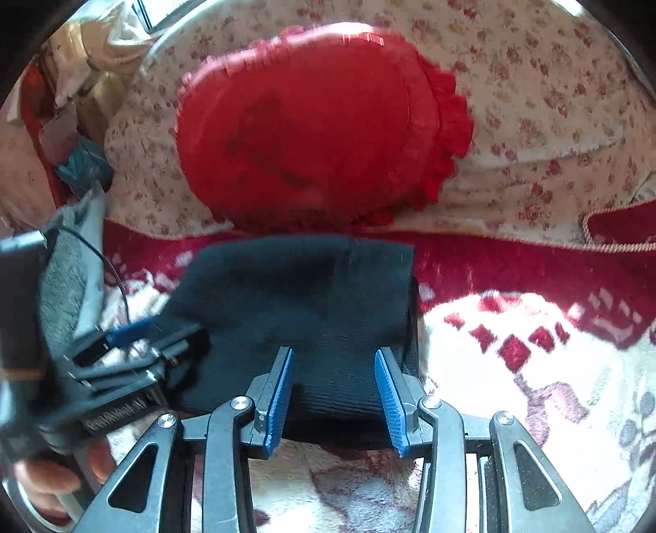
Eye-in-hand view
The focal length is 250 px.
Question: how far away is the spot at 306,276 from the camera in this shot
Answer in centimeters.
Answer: 16.8

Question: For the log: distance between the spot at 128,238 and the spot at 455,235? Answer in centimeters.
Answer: 59.3

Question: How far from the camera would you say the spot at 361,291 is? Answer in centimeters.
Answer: 15.5

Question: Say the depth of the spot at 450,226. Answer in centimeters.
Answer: 30.8

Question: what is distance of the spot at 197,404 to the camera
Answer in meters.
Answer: 0.132

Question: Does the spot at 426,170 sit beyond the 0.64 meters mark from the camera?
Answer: Nope

